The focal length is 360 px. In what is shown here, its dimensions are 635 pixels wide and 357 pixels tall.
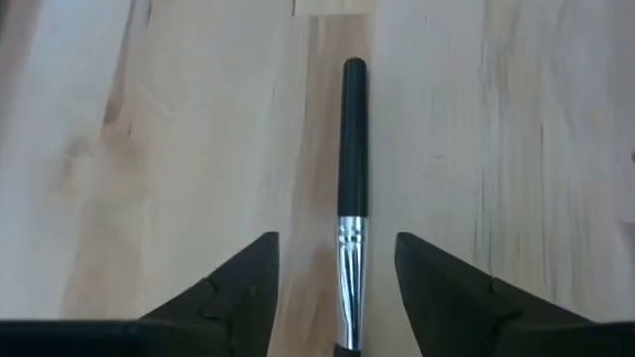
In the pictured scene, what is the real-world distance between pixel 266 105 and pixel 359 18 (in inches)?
2.28

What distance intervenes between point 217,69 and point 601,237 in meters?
0.173

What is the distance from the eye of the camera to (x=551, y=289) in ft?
0.413

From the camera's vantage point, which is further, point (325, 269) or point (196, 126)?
point (196, 126)

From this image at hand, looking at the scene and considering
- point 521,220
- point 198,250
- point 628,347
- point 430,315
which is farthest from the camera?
point 198,250

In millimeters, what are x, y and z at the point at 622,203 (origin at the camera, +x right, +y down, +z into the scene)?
(107, 9, 128)

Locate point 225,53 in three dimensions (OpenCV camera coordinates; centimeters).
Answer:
(-4.5, -6.1, 17.5)

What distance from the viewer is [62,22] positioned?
0.204 meters

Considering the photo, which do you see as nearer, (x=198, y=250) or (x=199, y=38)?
(x=198, y=250)

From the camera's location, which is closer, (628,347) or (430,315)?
(628,347)

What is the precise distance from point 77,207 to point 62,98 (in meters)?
0.064

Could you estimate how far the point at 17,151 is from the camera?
190mm

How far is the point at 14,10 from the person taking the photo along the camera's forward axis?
0.702 feet

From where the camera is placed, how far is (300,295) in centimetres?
14.2

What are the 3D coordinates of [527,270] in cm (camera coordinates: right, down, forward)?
(7.5, 3.3, 12.9)

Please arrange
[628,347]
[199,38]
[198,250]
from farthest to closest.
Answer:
[199,38] → [198,250] → [628,347]

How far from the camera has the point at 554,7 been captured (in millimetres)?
148

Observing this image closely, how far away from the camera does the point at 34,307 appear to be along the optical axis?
16.6 cm

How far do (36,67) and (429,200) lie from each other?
22.5 cm

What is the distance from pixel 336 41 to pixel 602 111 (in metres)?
0.108

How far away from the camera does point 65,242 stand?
0.171 meters

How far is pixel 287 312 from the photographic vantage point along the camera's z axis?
14.2 centimetres
